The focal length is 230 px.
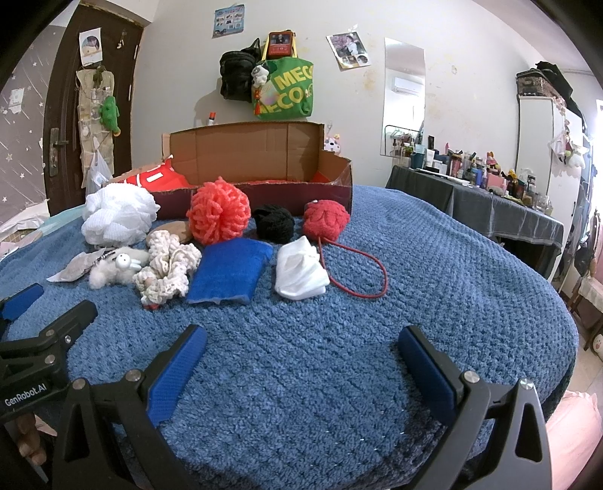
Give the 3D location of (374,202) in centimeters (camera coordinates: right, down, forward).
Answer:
(12.4, -10.2, 37.7)

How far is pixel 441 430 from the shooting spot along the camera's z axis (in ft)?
0.198

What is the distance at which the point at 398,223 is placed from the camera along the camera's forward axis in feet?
0.919

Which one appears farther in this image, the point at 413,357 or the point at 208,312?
the point at 208,312

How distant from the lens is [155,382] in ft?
0.197

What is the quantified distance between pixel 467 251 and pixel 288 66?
126.6 cm

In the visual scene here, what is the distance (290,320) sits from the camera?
119mm

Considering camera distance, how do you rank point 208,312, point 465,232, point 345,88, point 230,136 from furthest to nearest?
1. point 345,88
2. point 230,136
3. point 465,232
4. point 208,312

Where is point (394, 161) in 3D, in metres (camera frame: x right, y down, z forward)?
(0.591, -0.640, 1.306)

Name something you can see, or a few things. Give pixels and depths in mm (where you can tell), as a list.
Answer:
- orange pouf (218, 213): 174 mm
- door (68, 114)
- wall (345, 94): 1104 mm
- blue sponge cloth (229, 270): 145 mm
- blue knitted blanket (433, 264): 176 mm
- white cloth (300, 274): 136 mm

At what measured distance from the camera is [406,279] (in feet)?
0.521

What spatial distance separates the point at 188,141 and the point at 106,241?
365 mm

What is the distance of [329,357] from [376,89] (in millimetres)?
1540

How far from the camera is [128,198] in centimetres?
18.4

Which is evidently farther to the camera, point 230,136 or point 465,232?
point 230,136

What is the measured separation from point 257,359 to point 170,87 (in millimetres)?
1729

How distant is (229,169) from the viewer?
0.474 metres

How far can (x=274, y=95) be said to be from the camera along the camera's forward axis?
0.986 meters
